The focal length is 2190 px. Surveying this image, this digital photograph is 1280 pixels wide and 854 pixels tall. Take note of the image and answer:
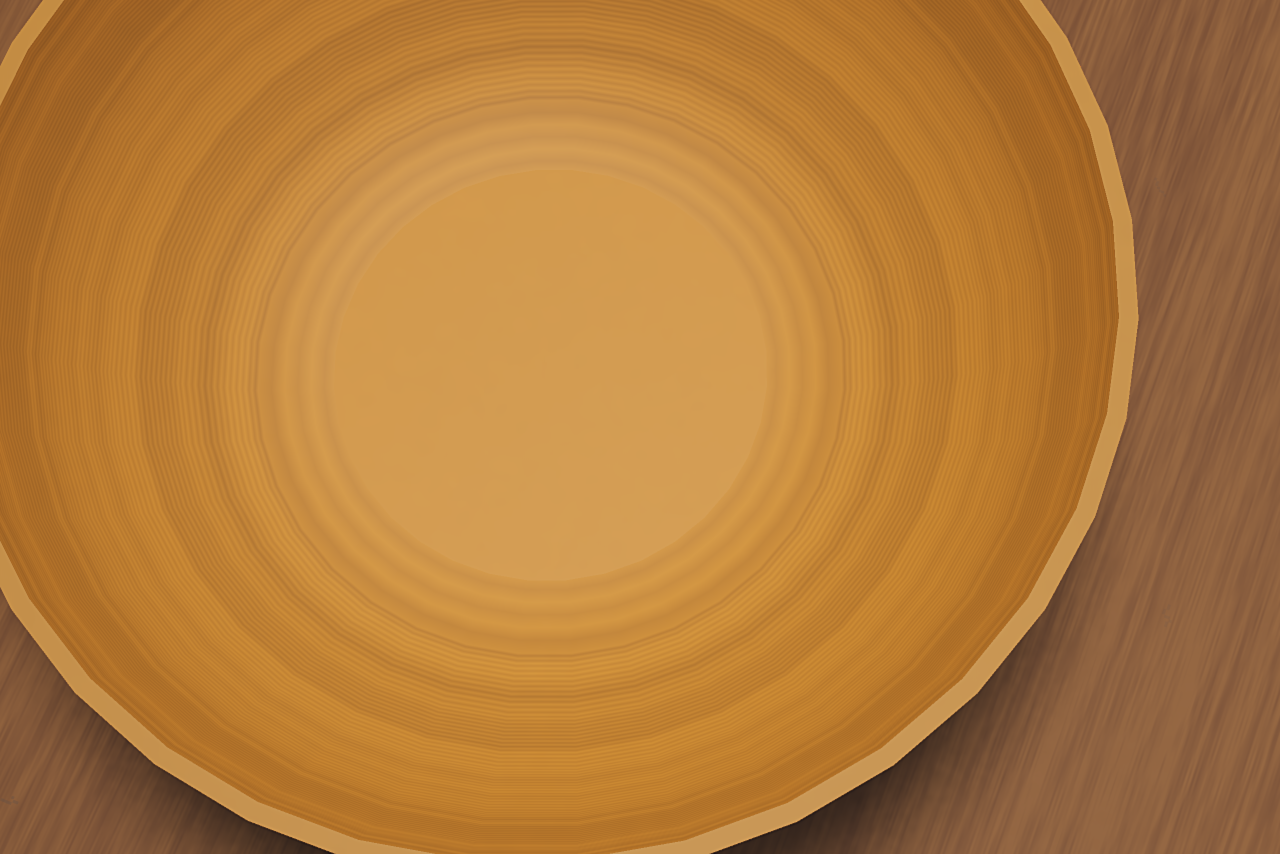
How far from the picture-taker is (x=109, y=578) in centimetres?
35.2

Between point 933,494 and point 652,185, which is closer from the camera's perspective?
point 933,494

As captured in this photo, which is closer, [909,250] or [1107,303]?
[1107,303]

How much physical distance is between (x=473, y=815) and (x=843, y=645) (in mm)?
66

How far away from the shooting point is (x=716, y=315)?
0.392 m

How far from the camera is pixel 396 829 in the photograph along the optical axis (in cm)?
32.8

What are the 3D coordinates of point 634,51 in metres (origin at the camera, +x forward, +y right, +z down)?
(0.400, -0.001, -0.068)

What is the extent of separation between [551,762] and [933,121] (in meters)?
0.128

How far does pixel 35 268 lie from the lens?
1.193ft

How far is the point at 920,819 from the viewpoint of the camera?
1.212ft

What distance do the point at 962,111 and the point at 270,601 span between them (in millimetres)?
144

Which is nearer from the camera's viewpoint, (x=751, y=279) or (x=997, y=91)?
(x=997, y=91)

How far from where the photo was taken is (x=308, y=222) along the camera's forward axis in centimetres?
39.7

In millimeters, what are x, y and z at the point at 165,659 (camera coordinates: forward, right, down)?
(347, -75, 37)

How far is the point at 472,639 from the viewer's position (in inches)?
14.73

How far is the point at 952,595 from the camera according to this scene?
0.349 meters

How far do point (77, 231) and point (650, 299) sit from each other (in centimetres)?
10.0
